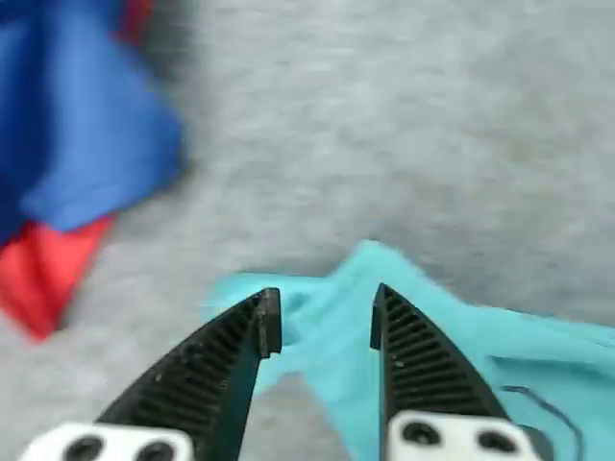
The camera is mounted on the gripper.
- How much is the distance from the surface at column 608, row 60 to the surface at column 289, row 434 in meters? Roughly is fine.
- 0.23 m.
- What's the z-distance of the surface at column 332, row 386 from the camera in meters? Roughly is fine.
- 0.20 m.
- Estimate, in the real 3D scene, the distance from the surface at column 332, row 386 to the surface at column 605, row 419. I need it in meters. Roughly is fine.
- 0.12 m.
- quick q: the surface at column 605, row 419 under 0.1 m from the cam? Reply YES or NO.
- NO.
- What is the distance between the camera and the surface at column 435, row 259 in meters? Roughly is fine.
- 0.21 m.
- Compute the depth of the surface at column 608, row 60 in camera coordinates. I need it in meters. Roughly is fine.
- 0.20 m.
